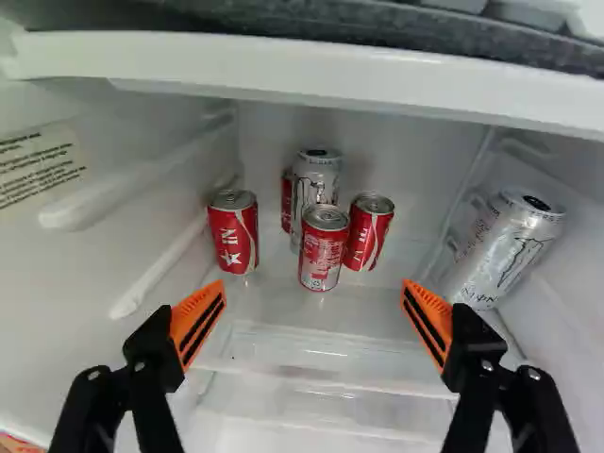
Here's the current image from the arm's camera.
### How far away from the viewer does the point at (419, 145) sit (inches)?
13.5 inches.

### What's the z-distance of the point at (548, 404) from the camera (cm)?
8.6 centimeters.

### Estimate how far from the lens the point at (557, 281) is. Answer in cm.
22.0 centimeters.

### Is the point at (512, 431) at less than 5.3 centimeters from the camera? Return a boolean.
False

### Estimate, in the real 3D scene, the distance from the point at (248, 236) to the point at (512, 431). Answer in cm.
26.3 centimeters.

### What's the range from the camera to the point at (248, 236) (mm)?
280 millimeters.

